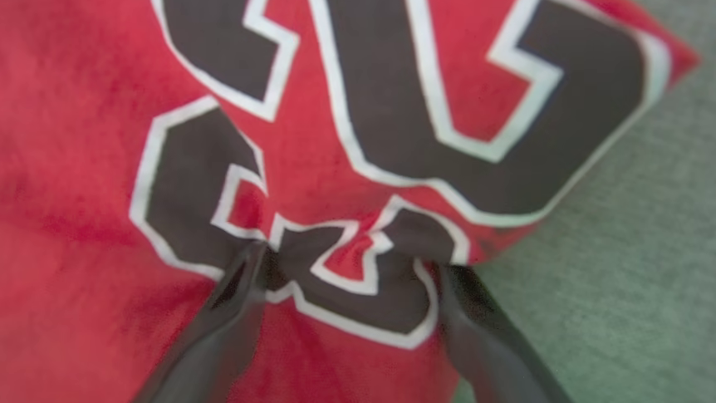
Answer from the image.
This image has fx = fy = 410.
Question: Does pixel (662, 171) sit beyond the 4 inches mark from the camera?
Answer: no

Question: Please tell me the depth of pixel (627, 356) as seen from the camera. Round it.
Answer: roughly 3 inches

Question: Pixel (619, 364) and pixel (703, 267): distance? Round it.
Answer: roughly 1 inch

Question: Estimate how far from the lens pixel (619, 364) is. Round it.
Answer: roughly 3 inches

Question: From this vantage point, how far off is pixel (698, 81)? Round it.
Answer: roughly 3 inches

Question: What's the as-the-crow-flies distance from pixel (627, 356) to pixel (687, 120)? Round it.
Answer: roughly 2 inches

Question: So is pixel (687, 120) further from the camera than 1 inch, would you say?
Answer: yes

